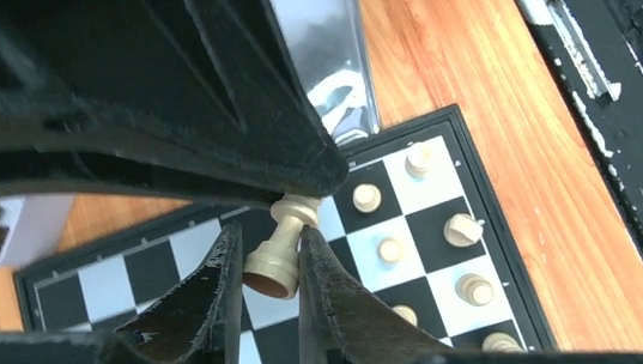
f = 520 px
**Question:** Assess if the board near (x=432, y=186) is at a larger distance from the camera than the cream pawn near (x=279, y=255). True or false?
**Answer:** true

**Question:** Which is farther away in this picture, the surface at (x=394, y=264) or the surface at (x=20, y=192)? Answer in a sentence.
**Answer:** The more distant is the surface at (x=394, y=264).

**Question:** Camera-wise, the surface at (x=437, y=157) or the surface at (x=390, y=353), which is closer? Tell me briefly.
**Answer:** The surface at (x=390, y=353), it seems.

